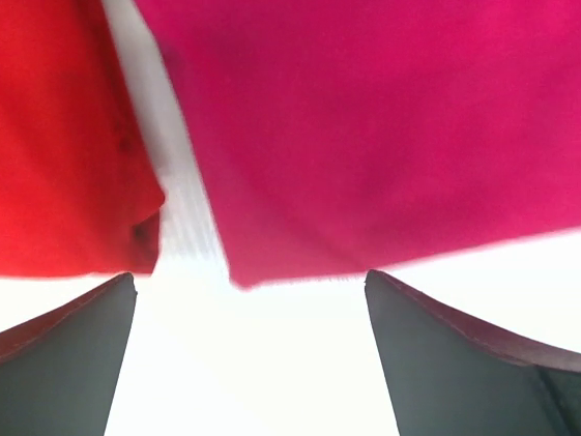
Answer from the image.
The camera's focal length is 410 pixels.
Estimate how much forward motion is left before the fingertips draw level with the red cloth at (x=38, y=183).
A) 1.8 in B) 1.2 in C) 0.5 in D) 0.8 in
B

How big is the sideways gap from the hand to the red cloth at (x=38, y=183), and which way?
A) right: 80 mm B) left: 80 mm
B

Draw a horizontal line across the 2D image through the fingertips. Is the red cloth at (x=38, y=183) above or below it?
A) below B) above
B

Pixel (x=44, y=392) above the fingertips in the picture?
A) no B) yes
A

